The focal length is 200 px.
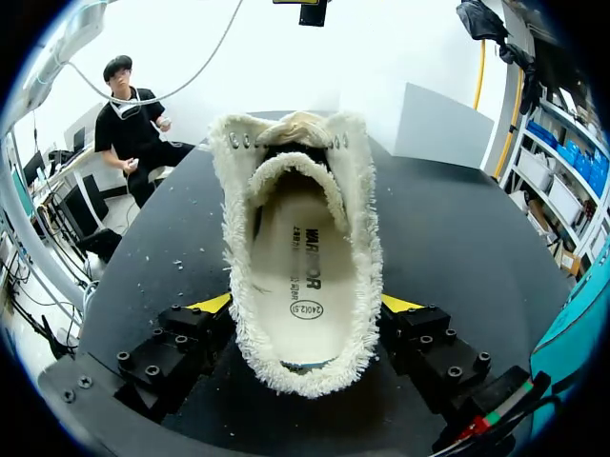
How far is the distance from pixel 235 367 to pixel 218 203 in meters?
0.16

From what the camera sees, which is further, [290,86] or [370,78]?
[290,86]

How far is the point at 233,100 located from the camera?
4.006 feet

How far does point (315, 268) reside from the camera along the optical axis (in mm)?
116

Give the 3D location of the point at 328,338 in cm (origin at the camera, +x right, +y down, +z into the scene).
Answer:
(1.0, 5.2, 8.3)

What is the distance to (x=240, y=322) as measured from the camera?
0.07 m

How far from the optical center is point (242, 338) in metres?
0.07

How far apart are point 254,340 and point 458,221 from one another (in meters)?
0.25

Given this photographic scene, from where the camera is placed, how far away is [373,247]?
89 mm

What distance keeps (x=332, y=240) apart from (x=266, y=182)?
5.4 cm

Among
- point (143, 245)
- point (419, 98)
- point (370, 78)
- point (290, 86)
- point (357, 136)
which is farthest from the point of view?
point (290, 86)

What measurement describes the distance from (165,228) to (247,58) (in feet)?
4.83

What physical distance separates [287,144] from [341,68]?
1.46 metres

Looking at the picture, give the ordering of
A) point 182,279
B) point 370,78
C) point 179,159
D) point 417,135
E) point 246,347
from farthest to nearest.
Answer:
point 179,159 → point 370,78 → point 417,135 → point 182,279 → point 246,347

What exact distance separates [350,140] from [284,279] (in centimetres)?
8.5

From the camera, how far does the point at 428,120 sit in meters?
0.28

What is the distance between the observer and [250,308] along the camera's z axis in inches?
3.11

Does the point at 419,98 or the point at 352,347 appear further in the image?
the point at 419,98

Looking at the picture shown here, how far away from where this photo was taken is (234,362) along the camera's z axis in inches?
3.67

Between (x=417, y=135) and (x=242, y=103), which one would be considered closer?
(x=417, y=135)

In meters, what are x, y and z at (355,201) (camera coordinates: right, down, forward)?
(0.023, -0.012, 0.093)

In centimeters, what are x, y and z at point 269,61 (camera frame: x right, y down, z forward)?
(-26.1, -115.6, 104.3)

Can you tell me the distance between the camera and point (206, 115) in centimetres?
126.6
